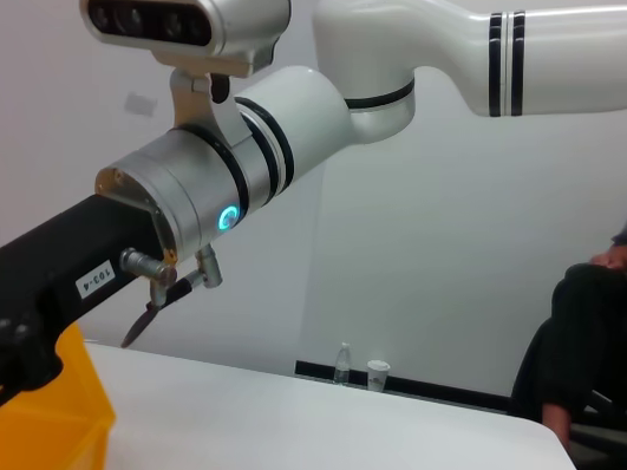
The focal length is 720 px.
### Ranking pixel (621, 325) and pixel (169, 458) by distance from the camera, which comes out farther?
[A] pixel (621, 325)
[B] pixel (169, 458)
A

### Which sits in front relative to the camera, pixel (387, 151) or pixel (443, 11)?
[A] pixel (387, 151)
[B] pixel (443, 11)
B

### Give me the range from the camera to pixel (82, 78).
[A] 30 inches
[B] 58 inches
A

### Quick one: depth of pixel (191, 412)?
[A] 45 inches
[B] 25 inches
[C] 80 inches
B

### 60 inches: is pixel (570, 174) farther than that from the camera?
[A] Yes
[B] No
A

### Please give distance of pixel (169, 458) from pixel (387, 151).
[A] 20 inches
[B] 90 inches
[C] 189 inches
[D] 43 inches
B

